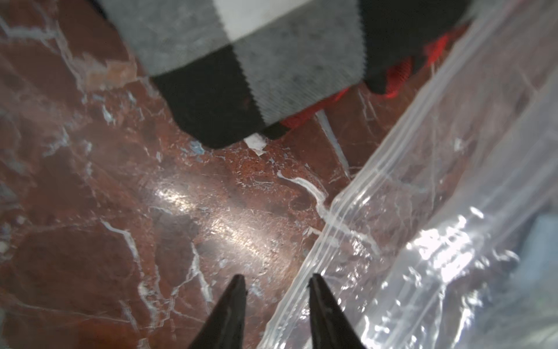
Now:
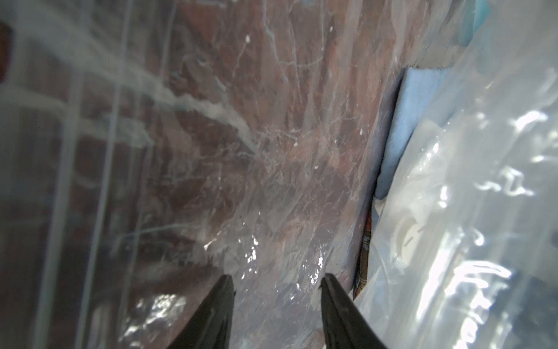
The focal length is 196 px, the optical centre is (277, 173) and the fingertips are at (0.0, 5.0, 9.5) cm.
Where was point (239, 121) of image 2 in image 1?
[373, 241]
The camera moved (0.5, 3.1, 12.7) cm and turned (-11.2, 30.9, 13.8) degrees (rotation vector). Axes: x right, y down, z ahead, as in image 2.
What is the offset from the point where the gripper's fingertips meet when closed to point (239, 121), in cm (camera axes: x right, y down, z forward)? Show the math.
In image 1: (373, 241)
Lens distortion: small, but non-square pixels can throw off triangulation
Depth by eye ≈ 8.5 cm
Right of the camera ≈ -1.7 cm
Down from the camera ≈ -2.1 cm
Offset = (right, down, depth) - fingertips = (-1.7, -2.1, 8.5) - (0.0, 5.0, 9.5) = (-1.7, -7.1, -1.0) cm
Would the fingertips close on that exact spot? no
